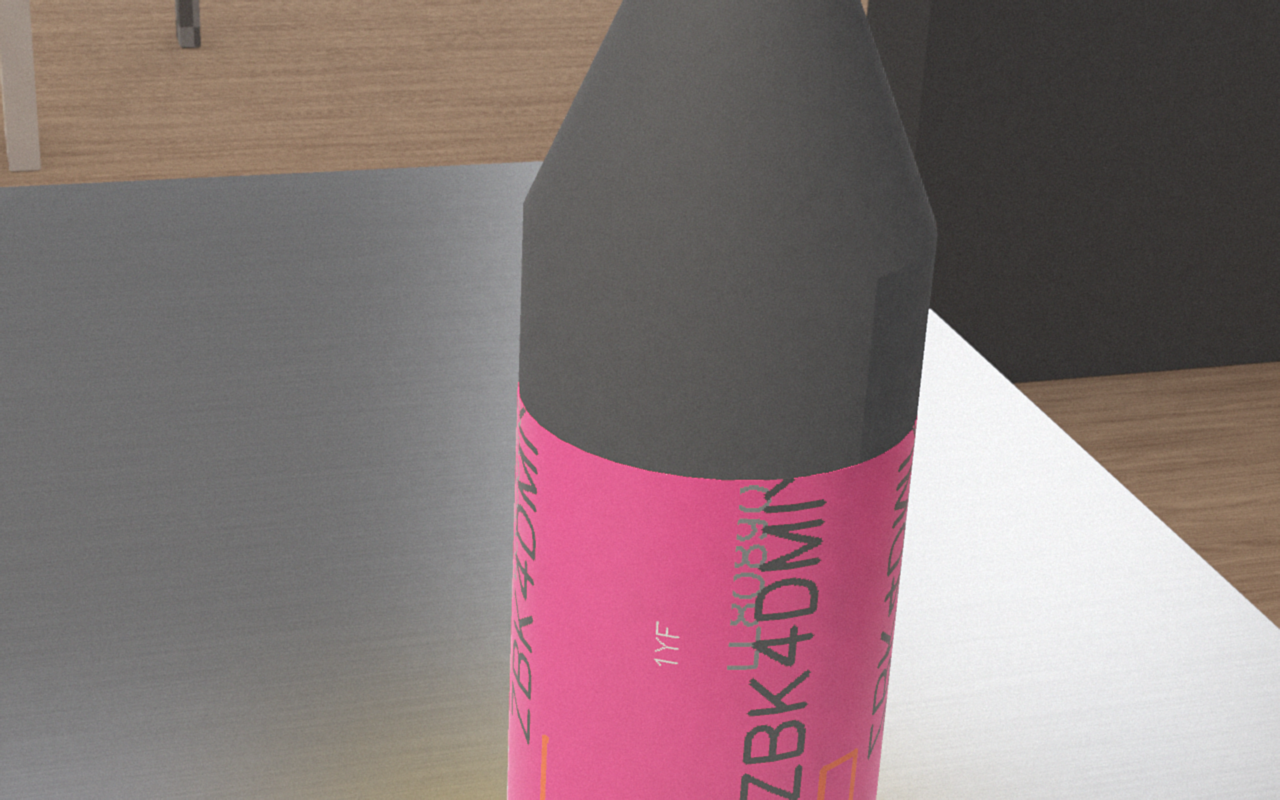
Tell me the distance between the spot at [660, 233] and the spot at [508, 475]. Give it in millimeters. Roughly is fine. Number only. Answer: 355
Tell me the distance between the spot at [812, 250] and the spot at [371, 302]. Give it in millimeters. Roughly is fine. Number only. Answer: 499
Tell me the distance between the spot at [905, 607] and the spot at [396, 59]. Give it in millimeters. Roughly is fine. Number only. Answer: 3284
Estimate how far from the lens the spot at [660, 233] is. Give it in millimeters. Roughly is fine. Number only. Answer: 369
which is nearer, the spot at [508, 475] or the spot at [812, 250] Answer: spot at [812, 250]
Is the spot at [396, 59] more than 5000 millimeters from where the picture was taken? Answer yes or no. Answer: no
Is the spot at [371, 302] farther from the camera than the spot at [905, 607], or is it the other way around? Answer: spot at [371, 302]
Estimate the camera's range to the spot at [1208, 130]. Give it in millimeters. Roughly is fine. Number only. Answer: 2573
